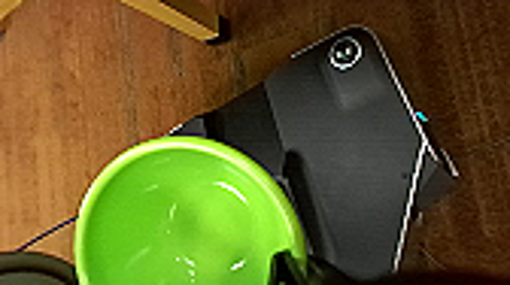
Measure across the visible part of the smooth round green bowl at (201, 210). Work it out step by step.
Actual size ≈ 11.2 cm
Edges: (80, 210), (292, 210)
Apparent size = 292 - 80 = 212 px
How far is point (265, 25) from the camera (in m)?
0.883
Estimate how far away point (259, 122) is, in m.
0.616
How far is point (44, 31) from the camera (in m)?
1.657
